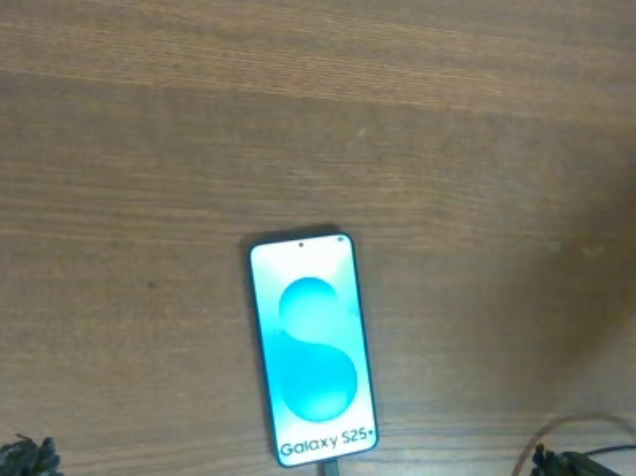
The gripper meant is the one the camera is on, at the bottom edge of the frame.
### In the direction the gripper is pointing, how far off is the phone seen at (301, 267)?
Around 262 mm

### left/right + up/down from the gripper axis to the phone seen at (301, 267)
4 mm left / 73 mm down

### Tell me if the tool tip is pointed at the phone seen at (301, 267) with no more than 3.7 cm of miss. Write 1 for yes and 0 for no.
0

